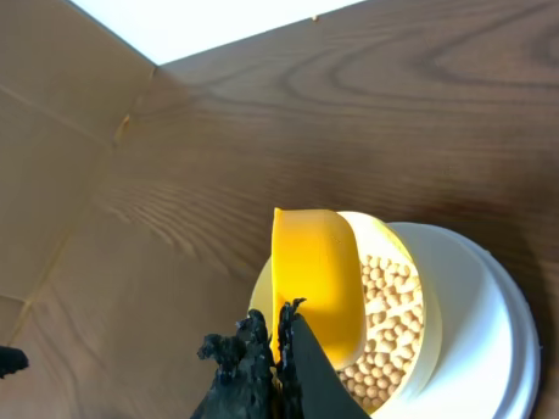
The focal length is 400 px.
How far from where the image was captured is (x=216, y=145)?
55.6 cm

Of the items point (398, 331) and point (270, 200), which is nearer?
point (398, 331)

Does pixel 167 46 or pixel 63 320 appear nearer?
pixel 63 320

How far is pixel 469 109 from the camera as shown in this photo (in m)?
0.309

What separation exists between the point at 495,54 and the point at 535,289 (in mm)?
187

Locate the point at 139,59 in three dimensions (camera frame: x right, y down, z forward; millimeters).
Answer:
(-317, -340, 874)

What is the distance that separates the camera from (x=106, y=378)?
497 mm

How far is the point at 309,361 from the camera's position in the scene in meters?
0.072

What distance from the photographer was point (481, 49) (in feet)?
1.061

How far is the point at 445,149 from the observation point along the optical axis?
30.8cm

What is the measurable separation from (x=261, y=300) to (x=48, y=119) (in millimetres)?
733

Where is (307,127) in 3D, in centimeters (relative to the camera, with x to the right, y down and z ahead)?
(3.0, -9.0, 43.3)

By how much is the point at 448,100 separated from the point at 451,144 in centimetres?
4.3

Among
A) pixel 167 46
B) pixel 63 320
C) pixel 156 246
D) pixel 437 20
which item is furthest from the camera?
pixel 167 46

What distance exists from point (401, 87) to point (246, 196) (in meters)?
0.200

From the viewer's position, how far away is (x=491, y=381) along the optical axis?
194mm

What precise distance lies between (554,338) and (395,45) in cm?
29.3

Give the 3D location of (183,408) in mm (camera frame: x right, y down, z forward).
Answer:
(-94, 194, 380)

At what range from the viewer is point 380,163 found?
34.4 cm

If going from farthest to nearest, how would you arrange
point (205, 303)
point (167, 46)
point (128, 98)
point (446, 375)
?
point (128, 98)
point (167, 46)
point (205, 303)
point (446, 375)

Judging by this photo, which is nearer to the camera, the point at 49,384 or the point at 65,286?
the point at 49,384

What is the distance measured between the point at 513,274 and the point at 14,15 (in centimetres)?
89.9

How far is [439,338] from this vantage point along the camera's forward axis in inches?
8.10
